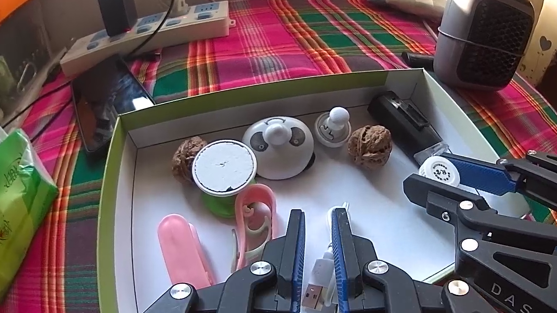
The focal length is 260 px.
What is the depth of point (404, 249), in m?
0.140
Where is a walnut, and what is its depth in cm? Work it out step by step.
Pixel: (370, 144)
Edge pixels: (347, 147), (392, 147)
Span in pixels = 392 - 347 = 45 px
Actual span ≈ 2.8 cm
Depth = focal length * actual span / span in pixels = 260 * 2.8 / 45 = 16.2 cm
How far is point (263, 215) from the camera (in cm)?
12.9
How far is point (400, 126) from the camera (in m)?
0.180
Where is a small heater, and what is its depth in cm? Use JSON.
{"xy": [487, 20], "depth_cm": 19.0}
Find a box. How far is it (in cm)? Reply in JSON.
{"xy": [139, 192], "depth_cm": 14.1}
